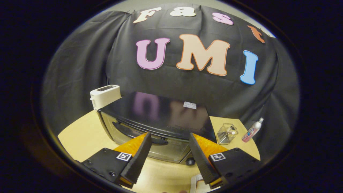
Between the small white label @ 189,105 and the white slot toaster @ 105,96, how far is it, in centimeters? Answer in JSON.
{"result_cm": 54}
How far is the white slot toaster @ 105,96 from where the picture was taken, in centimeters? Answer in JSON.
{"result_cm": 46}
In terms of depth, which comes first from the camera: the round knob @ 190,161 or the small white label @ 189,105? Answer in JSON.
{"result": "round knob"}
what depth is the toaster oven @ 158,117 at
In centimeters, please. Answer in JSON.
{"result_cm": 23}
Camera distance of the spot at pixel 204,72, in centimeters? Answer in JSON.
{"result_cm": 56}
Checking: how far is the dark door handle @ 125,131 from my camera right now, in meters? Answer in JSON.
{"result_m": 0.17}
